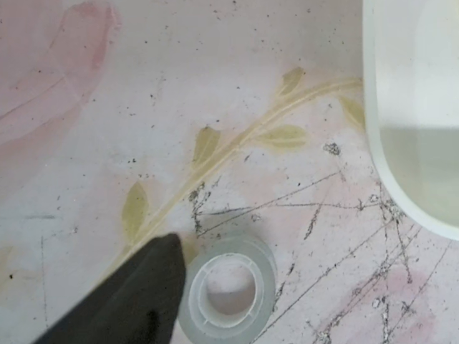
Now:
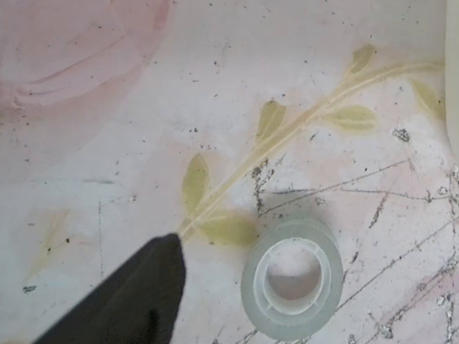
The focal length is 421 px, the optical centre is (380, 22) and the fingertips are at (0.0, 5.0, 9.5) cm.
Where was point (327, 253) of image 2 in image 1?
[260, 266]
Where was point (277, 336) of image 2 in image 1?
out of view
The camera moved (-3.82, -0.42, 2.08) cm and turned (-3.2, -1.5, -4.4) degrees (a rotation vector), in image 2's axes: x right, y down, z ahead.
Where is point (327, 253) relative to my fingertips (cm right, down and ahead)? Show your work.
Match in image 1: (260, 266)
Lens distortion: small
Corrected for the turn = (260, 266) rotated by (3.2, 1.5, 4.4) degrees = (258, 225)
Parallax in x = 258 - 327 = -69 px
Pixels from centre = 258 - 380 = -122 px
Depth = (focal length · move right - pixels from centre · move ahead) / parallax = (421 · (-3.82) - (-122) · 2.08) / (-69) = (-1608.22 - (-253.76)) / (-69) = -1354.46 / (-69) = 19.6 cm
Right of the camera ≈ -2.5 cm
Down from the camera ≈ 10.1 cm
From the fingertips = (right, down, depth) - fingertips = (-2.5, 10.1, 19.6) - (0.0, 5.0, 9.5) = (-2.5, 5.1, 10.1) cm
If I closed now, would that point be between the fingertips? no
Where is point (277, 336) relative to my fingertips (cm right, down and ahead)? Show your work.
Match in image 1: out of view, so can't triangulate
Estimated depth ≈ 18.8 cm
Right of the camera ≈ -4.6 cm
Down from the camera ≈ 13.2 cm
From the fingertips = (right, down, depth) - fingertips = (-4.6, 13.2, 18.8) - (0.0, 5.0, 9.5) = (-4.6, 8.2, 9.3) cm
If I closed now, would that point be between the fingertips? no
